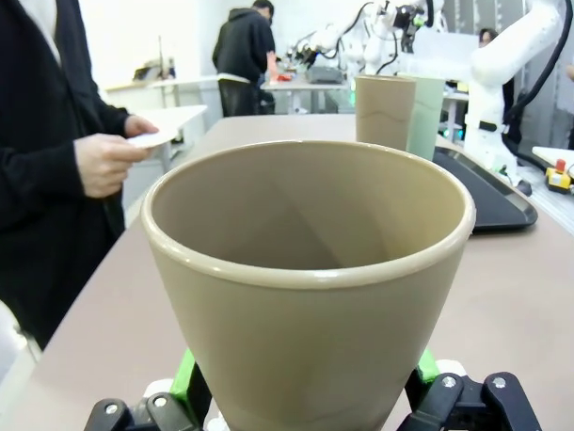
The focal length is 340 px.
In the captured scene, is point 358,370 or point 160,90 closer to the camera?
point 358,370

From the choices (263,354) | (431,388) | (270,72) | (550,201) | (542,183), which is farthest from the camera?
(270,72)

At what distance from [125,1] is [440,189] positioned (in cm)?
533.8

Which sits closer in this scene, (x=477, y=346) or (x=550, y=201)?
(x=477, y=346)

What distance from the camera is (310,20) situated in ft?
14.102

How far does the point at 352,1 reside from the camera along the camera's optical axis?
4.045m

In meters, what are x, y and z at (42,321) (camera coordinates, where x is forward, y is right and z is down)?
(0.447, -0.403, 0.174)

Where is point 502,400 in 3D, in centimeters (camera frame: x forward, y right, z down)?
(7.3, 6.1, 5.2)

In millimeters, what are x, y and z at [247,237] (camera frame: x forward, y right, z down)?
(122, -14, 8)

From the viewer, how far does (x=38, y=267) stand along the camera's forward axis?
41.1 centimetres

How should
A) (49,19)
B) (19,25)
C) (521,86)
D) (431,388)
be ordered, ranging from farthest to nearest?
(521,86), (49,19), (19,25), (431,388)

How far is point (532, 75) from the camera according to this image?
271.0 centimetres

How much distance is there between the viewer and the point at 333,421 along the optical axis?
8.1cm

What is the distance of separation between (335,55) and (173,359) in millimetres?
2463

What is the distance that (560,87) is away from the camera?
91.02 inches

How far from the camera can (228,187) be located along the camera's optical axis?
11.3 centimetres

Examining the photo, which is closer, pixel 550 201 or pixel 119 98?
pixel 550 201

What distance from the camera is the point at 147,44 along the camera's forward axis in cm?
415.3

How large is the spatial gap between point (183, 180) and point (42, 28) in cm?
52.4

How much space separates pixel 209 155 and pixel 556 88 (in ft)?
11.983

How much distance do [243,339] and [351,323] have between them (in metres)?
0.021

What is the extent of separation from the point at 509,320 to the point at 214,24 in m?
4.454

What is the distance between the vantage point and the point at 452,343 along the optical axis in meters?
0.227
